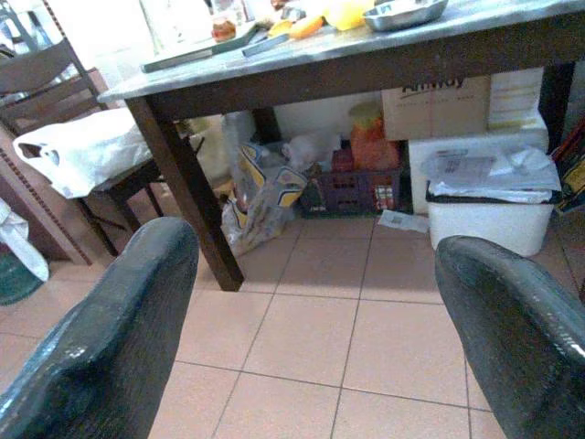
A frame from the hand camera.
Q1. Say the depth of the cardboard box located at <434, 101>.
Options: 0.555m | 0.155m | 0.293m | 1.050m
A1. 1.050m

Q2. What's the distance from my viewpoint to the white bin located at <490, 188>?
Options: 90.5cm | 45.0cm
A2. 90.5cm

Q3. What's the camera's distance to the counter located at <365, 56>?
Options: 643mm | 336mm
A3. 643mm

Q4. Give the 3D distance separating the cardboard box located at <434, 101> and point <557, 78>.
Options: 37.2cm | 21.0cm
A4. 37.2cm

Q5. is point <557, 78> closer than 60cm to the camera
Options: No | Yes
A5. No

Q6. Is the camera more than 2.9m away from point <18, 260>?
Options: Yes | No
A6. No

